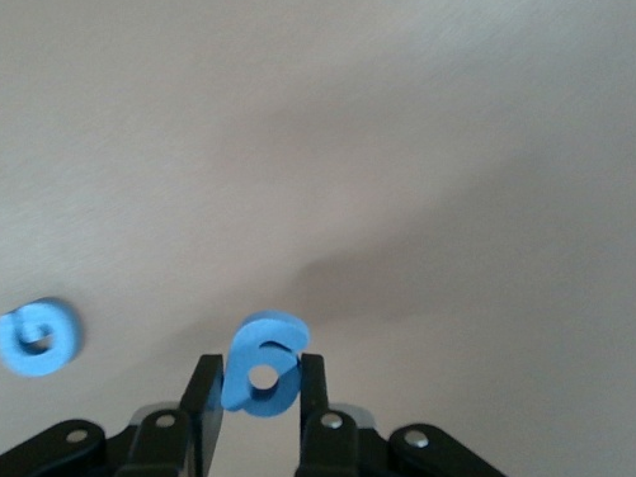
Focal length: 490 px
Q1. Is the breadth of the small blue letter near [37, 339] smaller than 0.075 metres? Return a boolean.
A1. true

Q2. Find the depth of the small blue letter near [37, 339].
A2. approx. 0.207 metres

